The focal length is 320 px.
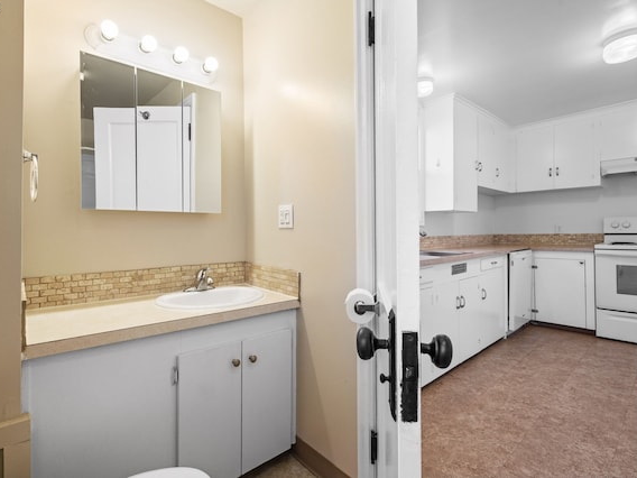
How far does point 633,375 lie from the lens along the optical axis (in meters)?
2.59

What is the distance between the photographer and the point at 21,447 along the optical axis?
872 mm

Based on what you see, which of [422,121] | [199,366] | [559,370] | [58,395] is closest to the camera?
[58,395]

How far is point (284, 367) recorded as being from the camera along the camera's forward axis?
1.56 meters

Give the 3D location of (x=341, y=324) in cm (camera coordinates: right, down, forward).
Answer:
(10, 37, 139)

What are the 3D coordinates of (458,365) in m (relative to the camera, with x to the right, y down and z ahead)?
(1.15, 1.04, 2.69)

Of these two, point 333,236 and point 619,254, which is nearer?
point 333,236

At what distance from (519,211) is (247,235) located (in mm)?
4232

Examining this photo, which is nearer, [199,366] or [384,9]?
[384,9]

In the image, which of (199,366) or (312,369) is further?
(312,369)

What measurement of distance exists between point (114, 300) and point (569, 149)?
4887 mm

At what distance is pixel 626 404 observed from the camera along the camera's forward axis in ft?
7.12

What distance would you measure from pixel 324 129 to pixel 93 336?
120cm

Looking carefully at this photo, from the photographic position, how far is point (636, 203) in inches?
149

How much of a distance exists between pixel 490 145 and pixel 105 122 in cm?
388

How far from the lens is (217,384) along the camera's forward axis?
52.7 inches

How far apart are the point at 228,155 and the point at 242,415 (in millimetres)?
1421

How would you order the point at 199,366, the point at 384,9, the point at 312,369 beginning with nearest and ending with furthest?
1. the point at 384,9
2. the point at 199,366
3. the point at 312,369

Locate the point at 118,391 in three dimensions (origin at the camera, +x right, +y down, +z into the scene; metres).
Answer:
(-0.72, 0.54, 1.12)

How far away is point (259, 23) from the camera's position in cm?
184

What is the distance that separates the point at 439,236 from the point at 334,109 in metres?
2.59

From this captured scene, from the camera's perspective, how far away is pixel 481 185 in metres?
3.70

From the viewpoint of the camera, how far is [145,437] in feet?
3.84
